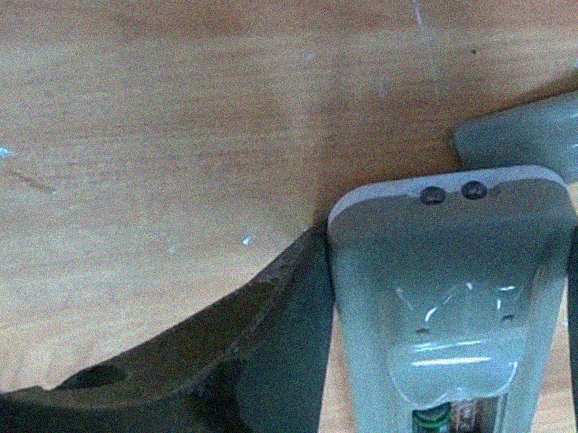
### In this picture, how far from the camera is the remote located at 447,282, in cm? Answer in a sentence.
The z-distance from the camera to the remote located at 447,282 is 13.7 cm.

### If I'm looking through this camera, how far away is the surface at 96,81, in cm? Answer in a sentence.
The surface at 96,81 has a depth from the camera of 12.1 cm.

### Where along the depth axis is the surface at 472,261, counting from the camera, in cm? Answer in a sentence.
The camera's distance to the surface at 472,261 comes out to 13.4 cm.

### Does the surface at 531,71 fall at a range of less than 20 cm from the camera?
Yes

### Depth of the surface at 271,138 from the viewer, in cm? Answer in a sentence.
In this image, the depth of the surface at 271,138 is roughly 13.3 cm.

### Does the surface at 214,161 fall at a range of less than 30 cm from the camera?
Yes

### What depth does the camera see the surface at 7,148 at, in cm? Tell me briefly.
The depth of the surface at 7,148 is 12.9 cm.

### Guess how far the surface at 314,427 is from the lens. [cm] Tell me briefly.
The surface at 314,427 is at a depth of 12.2 cm.

